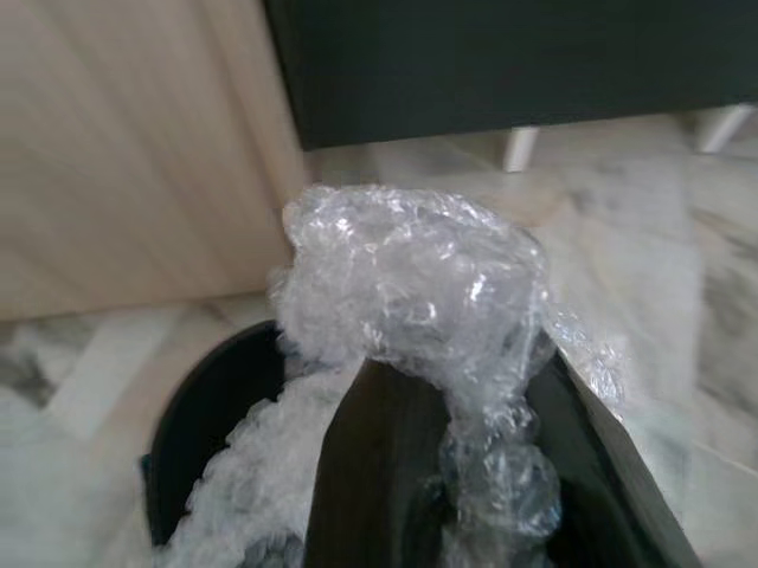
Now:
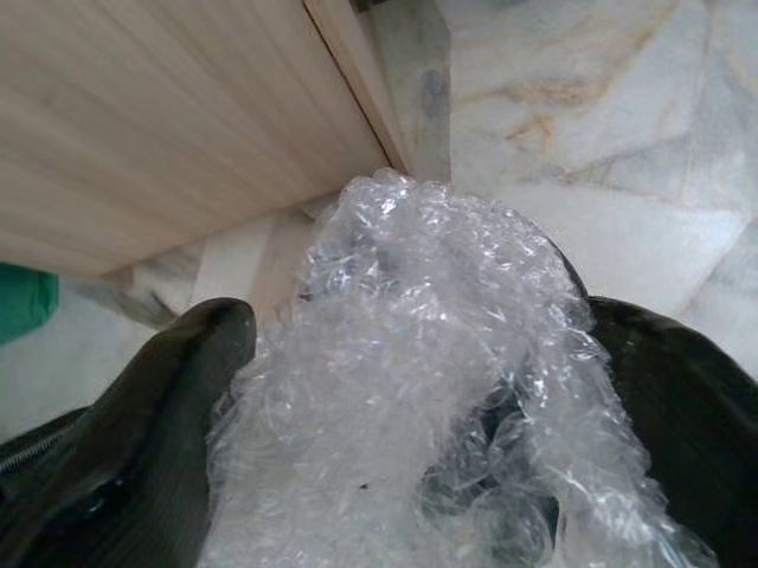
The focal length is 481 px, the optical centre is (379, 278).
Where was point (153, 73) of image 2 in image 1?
[106, 157]
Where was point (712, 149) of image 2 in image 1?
[573, 324]
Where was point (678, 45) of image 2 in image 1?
[555, 237]
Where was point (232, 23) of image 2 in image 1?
[190, 136]
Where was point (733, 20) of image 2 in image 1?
[594, 229]
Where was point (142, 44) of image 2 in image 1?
[105, 132]
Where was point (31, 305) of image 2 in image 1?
out of view
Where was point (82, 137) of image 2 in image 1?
[15, 192]
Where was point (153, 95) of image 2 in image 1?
[100, 173]
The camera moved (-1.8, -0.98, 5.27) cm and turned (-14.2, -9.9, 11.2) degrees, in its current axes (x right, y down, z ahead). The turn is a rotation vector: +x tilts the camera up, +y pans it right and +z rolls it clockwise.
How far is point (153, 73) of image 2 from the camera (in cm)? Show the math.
Match in image 1: (106, 157)
Lens distortion: small
With the camera's turn undone = (106, 157) rotated by (14.2, 9.9, -11.2) degrees = (161, 86)
Shift in y = 86 - 73 = 13 px
Pixels from centre = 86 - 278 = -192 px
Depth = (focal length * move down - pixels from centre * move ahead) / shift = (481 * (-0.98) - (-192) * 5.27) / 13 = (-471.38 - (-1011.84)) / 13 = 540.46 / 13 = 41.6 cm
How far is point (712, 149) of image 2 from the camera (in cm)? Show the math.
Match in image 1: (573, 324)
Lens distortion: small
With the camera's turn undone = (573, 324) rotated by (14.2, 9.9, -11.2) degrees = (676, 151)
Shift in x = 676 - 712 = -36 px
Pixels from centre = 676 - 379 = 297 px
Depth = (focal length * move right - pixels from centre * move ahead) / shift = (481 * (-1.8) - 297 * 5.27) / (-36) = (-865.8 - 1565.19) / (-36) = -2430.99 / (-36) = 67.5 cm
